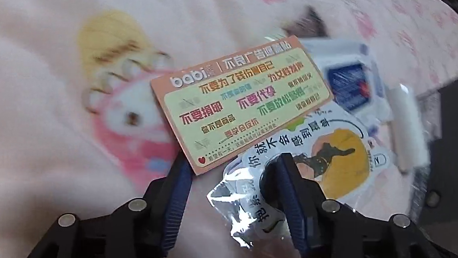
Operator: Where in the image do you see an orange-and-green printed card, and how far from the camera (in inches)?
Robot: (240, 102), 5.0in
